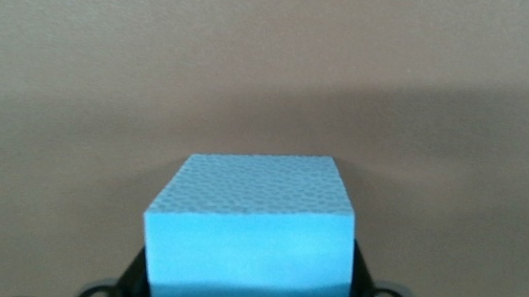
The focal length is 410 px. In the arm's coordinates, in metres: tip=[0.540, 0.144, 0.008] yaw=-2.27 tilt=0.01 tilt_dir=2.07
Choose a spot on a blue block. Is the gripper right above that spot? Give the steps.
Blue block: at (250, 249)
Where the gripper would land: (256, 256)
Error right in the picture ≈ 0.001 m
Error up in the picture ≈ 0.024 m
Picture right, in the arm's axes = (cos(yaw), sin(yaw)) = (cos(-2.27), sin(-2.27)) = (-0.644, -0.765)
Picture up, in the arm's axes = (-sin(yaw), cos(yaw)) = (0.765, -0.644)
Move = error right × picture right + error up × picture up = 0.001 × (-0.644, -0.765) + 0.024 × (0.765, -0.644) = (0.018, -0.016) m
New position = tip + move = (0.540, 0.144) + (0.018, -0.016) = (0.558, 0.128) m
Distance to move = √(0.018² + (-0.016)²) = 0.024 m
Lined up (within 0.02 m)? 0.024 ≥ 0.02, so no
